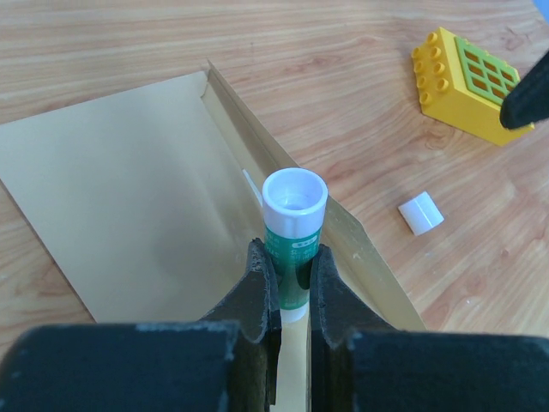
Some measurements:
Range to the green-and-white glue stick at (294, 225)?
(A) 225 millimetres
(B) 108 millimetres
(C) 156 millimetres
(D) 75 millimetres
B
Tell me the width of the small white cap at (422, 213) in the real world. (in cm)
2.0 centimetres
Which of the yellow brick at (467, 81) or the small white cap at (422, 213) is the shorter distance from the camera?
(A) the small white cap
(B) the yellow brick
A
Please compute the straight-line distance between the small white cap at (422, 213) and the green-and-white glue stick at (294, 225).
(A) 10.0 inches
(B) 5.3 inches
B
